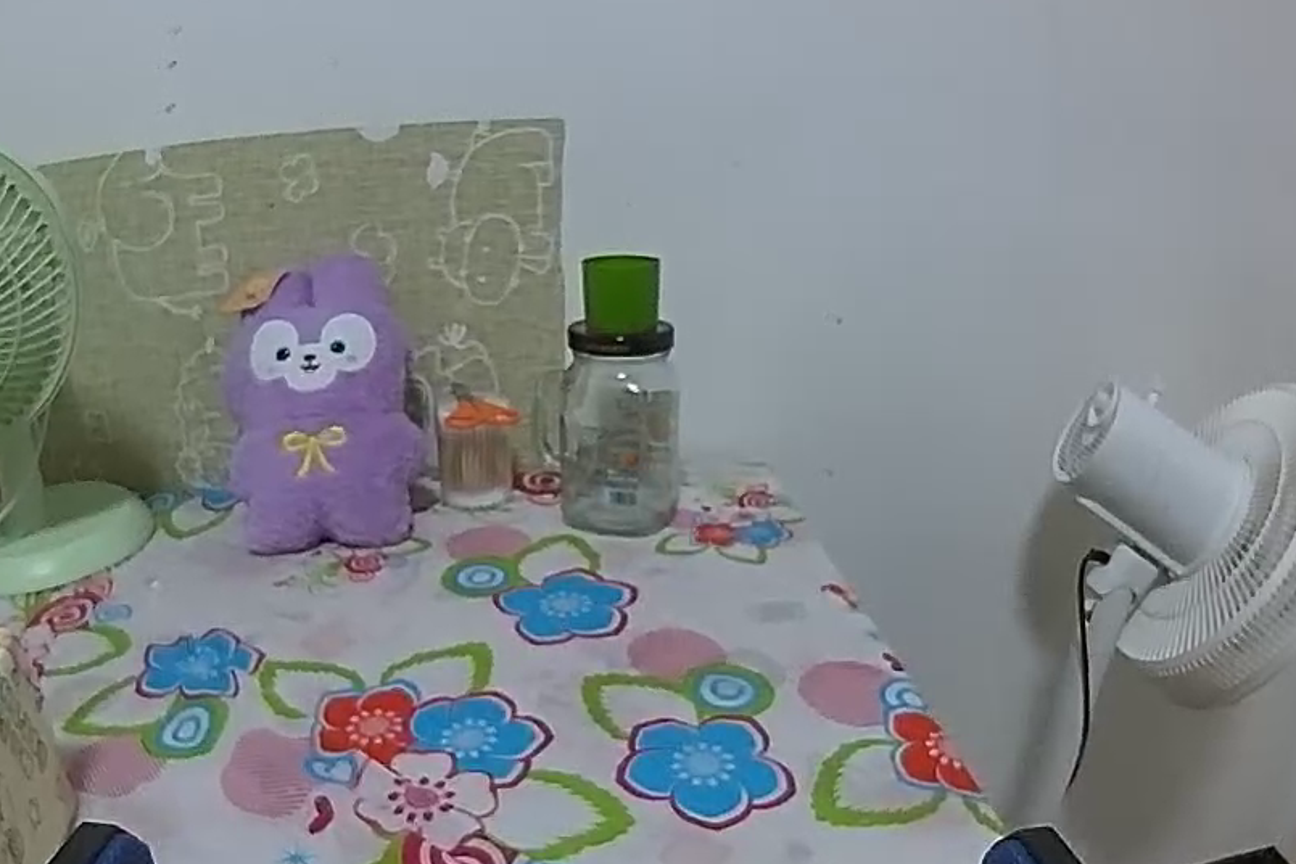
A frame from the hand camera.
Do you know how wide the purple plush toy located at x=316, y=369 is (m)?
0.127 meters
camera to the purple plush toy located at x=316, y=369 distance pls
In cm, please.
67.5 centimeters
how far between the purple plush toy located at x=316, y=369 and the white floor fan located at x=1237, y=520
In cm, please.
72.1 centimeters
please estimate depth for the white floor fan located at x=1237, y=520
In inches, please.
26.1 inches
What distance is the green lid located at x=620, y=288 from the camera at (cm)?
63.6 centimeters
